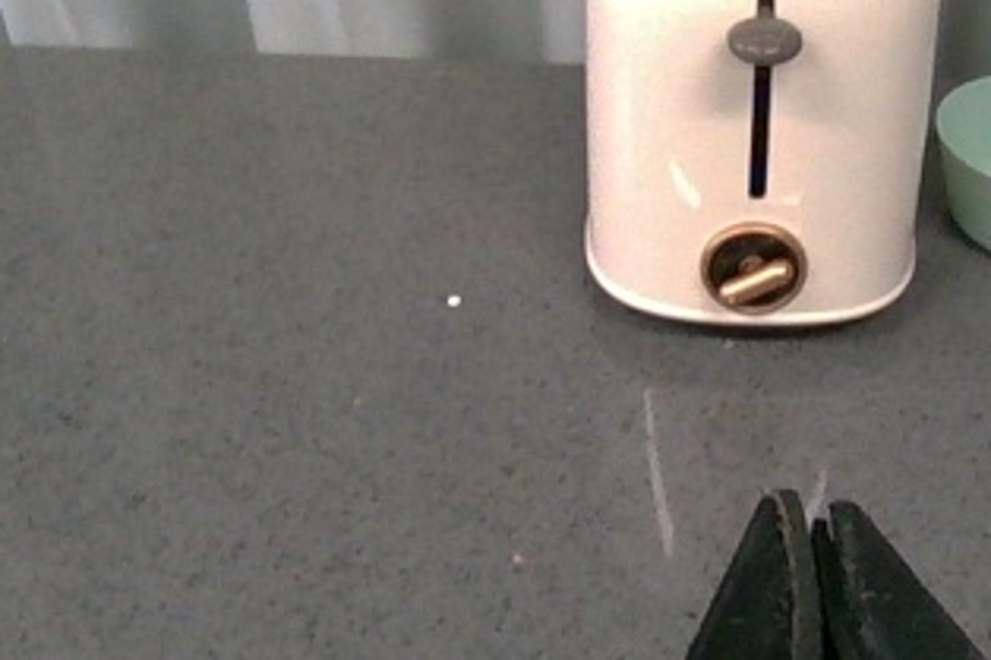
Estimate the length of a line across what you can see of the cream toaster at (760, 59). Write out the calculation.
True span ≈ 12.4 cm
Endpoints: (588, 59), (932, 59)
Apparent span = 932 - 588 = 344 px
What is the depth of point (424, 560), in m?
0.408
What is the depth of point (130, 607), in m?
0.391
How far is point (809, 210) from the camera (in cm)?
46.3
